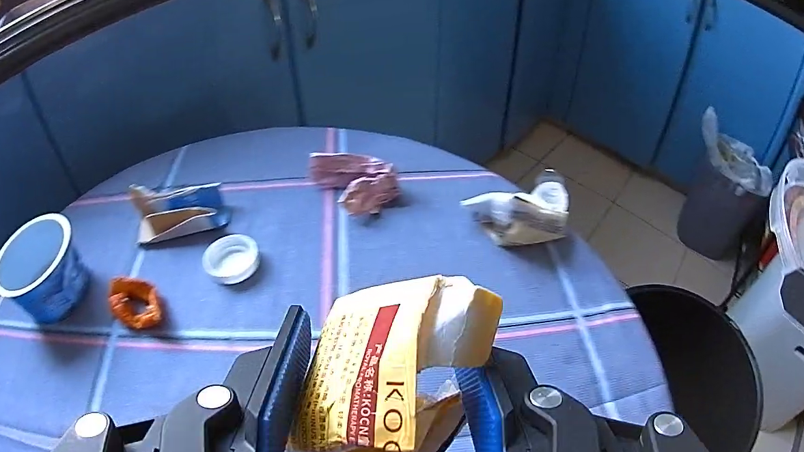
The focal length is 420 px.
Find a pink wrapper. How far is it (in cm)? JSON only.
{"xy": [365, 183], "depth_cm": 33.7}
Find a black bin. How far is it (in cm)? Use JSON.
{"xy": [694, 375], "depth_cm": 36.0}
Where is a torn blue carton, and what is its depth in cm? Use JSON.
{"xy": [179, 218], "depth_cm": 31.6}
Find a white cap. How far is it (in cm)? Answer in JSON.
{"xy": [232, 260], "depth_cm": 30.5}
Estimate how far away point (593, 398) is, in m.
0.220
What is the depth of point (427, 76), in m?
0.877
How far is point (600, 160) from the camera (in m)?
1.386
